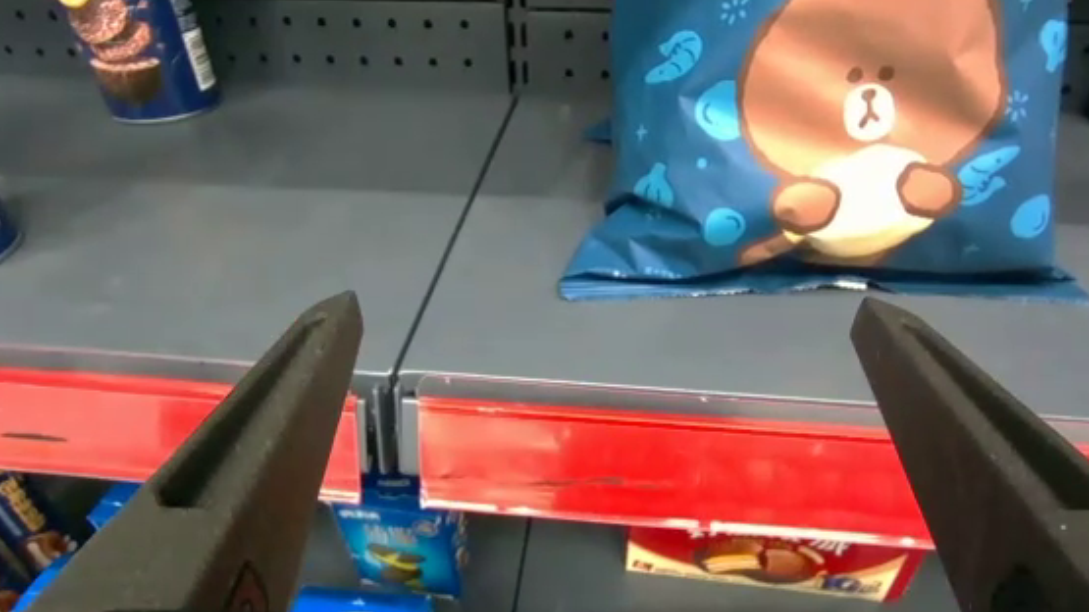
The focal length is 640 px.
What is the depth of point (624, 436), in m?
0.215
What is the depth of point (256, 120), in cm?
40.1
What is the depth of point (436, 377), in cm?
22.4
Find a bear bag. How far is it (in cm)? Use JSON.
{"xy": [844, 142], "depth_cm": 22.7}
